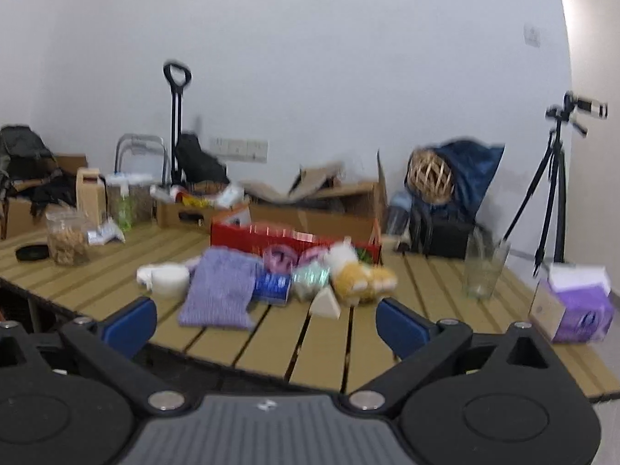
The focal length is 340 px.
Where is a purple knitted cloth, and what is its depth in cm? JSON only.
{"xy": [221, 287], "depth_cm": 43.7}
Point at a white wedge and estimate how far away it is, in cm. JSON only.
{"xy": [324, 303], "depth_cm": 45.9}
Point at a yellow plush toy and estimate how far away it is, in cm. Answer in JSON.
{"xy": [354, 281], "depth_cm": 47.6}
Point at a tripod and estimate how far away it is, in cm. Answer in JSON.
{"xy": [553, 182], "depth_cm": 87.2}
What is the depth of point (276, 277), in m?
0.52
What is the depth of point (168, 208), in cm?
85.1
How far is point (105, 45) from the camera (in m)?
1.46
